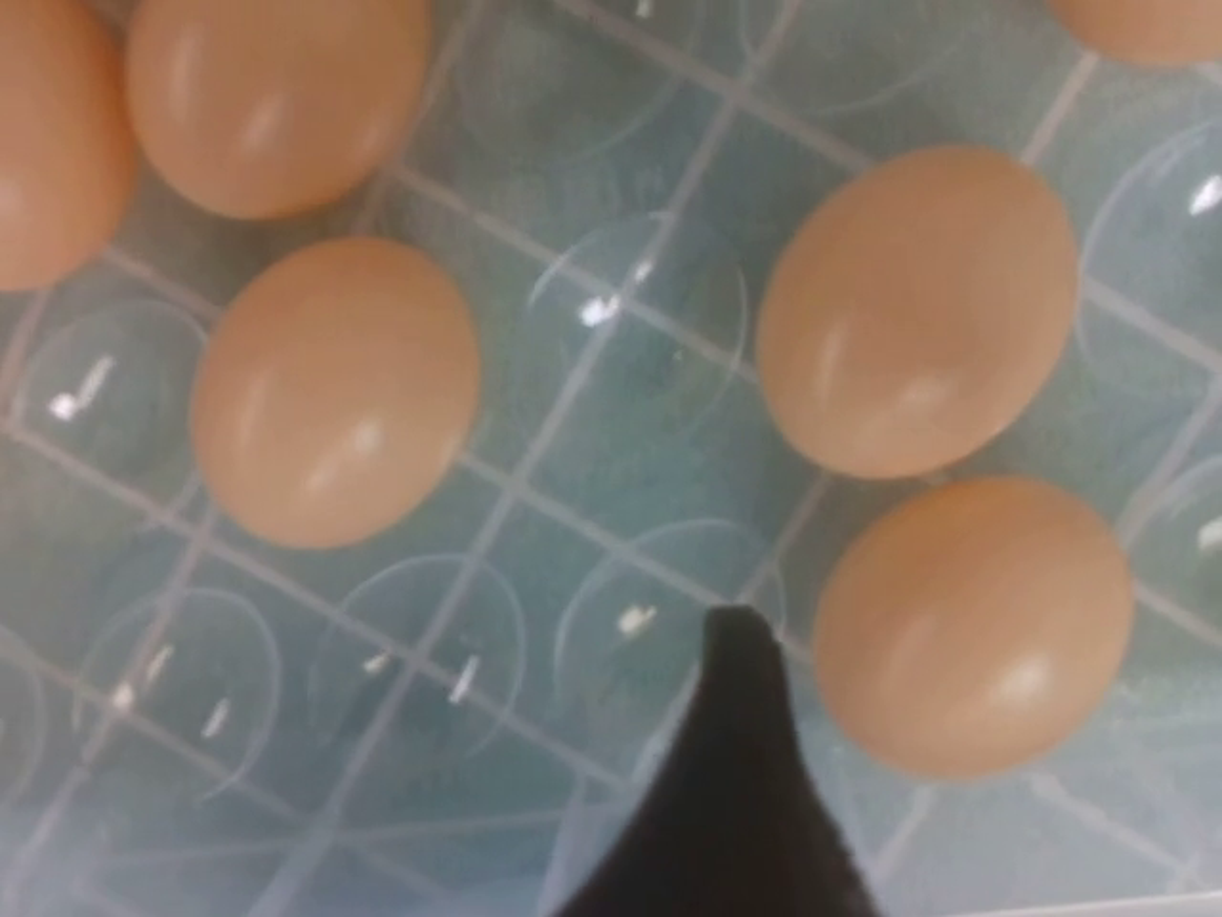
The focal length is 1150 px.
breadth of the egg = 2 inches
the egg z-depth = 7 inches
